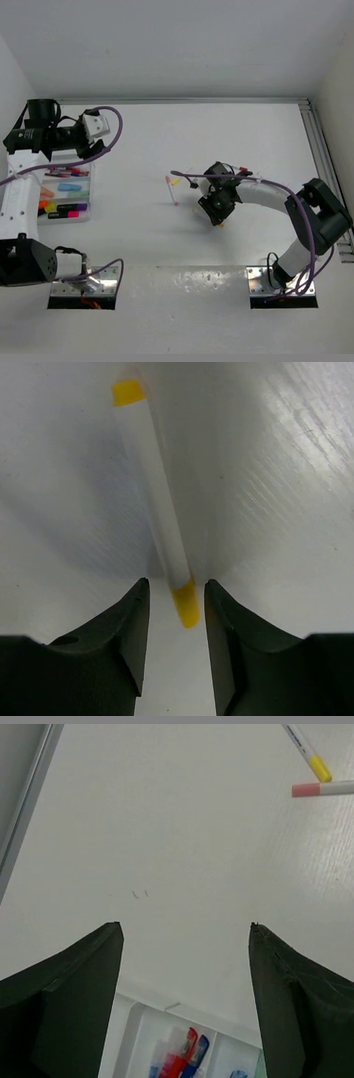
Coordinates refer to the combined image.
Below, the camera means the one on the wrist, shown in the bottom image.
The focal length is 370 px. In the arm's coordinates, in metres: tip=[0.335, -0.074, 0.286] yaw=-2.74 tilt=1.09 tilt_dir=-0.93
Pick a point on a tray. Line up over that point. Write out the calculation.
Tray: pixel (167, 1007)
Spot straight below the gripper: (295, 943)
Offset right in the image ≈ -0.136 m
Offset up in the image ≈ -0.068 m
Image right, in the arm's axes = (cos(yaw), sin(yaw)) = (cos(-2.74), sin(-2.74)) = (-0.920, -0.391)
Image up, in the arm's axes = (-sin(yaw), cos(yaw)) = (0.391, -0.920)
Move = offset right × image right + offset up × image up = -0.136 × (-0.920, -0.391) + (-0.068) × (0.391, -0.920) = (0.099, 0.116) m
Target = tip + move = (0.335, -0.074) + (0.099, 0.116) = (0.434, 0.042) m
Distance to move = √(0.099² + 0.116²) = 0.153 m
Lined up before the move (within 0.02 m)? 0.153 ≥ 0.02, so no
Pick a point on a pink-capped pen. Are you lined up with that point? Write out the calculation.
Pink-capped pen: pixel (352, 785)
Spot straight below the gripper: (295, 943)
Offset right in the image ≈ 0.070 m
Offset up in the image ≈ 0.168 m
Image right, in the arm's axes = (cos(yaw), sin(yaw)) = (cos(-2.74), sin(-2.74)) = (-0.920, -0.391)
Image up, in the arm's axes = (-sin(yaw), cos(yaw)) = (0.391, -0.920)
Move = offset right × image right + offset up × image up = 0.070 × (-0.920, -0.391) + 0.168 × (0.391, -0.920) = (0.001, -0.182) m
Target = tip + move = (0.335, -0.074) + (0.001, -0.182) = (0.336, -0.256) m
Distance to move = √(0.001² + (-0.182)²) = 0.182 m
Lined up (within 0.02 m)? 0.182 ≥ 0.02, so no
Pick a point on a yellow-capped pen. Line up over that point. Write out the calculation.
Yellow-capped pen: pixel (300, 739)
Spot straight below the gripper: (295, 943)
Offset right in the image ≈ 0.019 m
Offset up in the image ≈ 0.232 m
Image right, in the arm's axes = (cos(yaw), sin(yaw)) = (cos(-2.74), sin(-2.74)) = (-0.920, -0.391)
Image up, in the arm's axes = (-sin(yaw), cos(yaw)) = (0.391, -0.920)
Move = offset right × image right + offset up × image up = 0.019 × (-0.920, -0.391) + 0.232 × (0.391, -0.920) = (0.073, -0.221) m
Target = tip + move = (0.335, -0.074) + (0.073, -0.221) = (0.408, -0.295) m
Distance to move = √(0.073² + (-0.221)²) = 0.233 m
Lined up before the move (within 0.02 m)? 0.233 ≥ 0.02, so no
